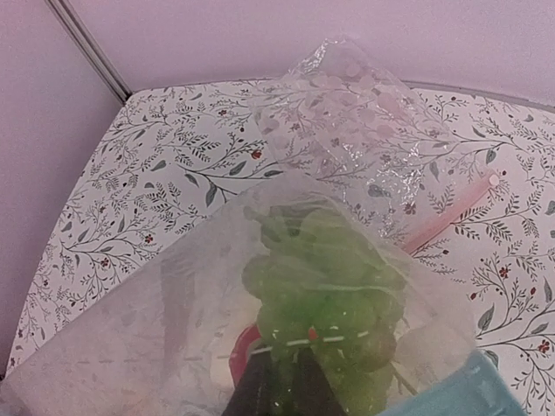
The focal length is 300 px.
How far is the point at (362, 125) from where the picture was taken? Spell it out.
four hundred thirteen millimetres
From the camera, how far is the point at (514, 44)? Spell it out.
three hundred thirteen millimetres
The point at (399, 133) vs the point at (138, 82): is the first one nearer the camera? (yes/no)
yes
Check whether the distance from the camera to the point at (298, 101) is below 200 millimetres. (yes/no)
no
